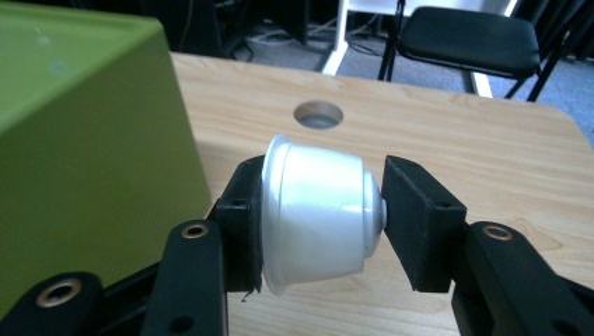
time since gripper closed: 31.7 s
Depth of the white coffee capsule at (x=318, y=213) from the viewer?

roughly 8.1 centimeters

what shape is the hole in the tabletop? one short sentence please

the hole in the tabletop is round.

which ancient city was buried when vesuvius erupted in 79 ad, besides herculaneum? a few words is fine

the roman city of pompeii

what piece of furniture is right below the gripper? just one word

table

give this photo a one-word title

gripped

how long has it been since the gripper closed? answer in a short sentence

it has been 31.7 s since the gripper closed.

